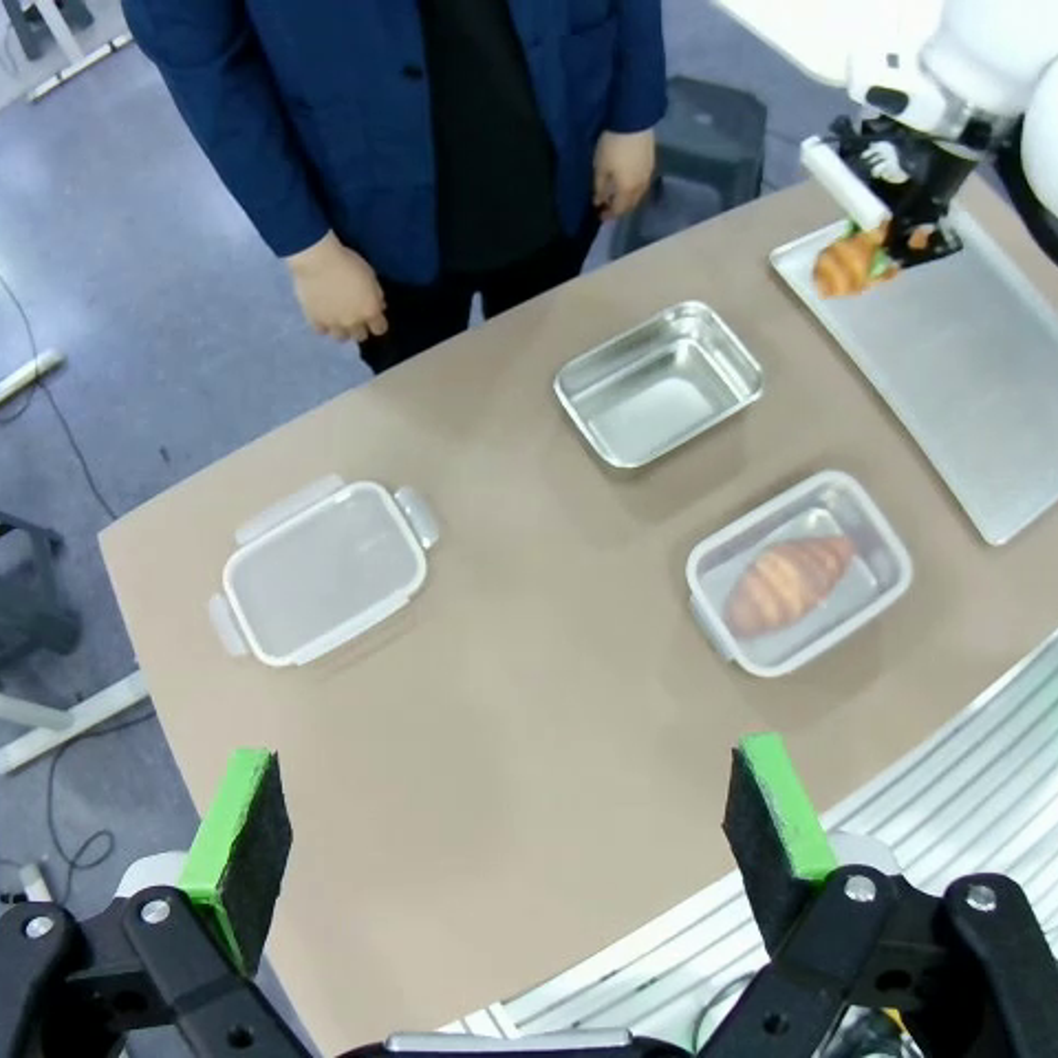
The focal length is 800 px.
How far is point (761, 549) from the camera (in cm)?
73.8
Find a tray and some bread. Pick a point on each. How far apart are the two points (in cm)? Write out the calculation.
Tray: pixel (649, 391), depth ≈ 79.9 cm
Bread: pixel (796, 574), depth ≈ 70.7 cm
Offset in the image plane ≈ 22.1 cm
Depth offset = 79.9 - 70.7 = 9.2 cm
Distance = sqrt(offset in the image plane^2 + depth offset^2) = sqrt(22.1^2 + 9.2^2) = 23.9 cm
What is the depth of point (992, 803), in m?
0.759
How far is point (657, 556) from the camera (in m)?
0.741
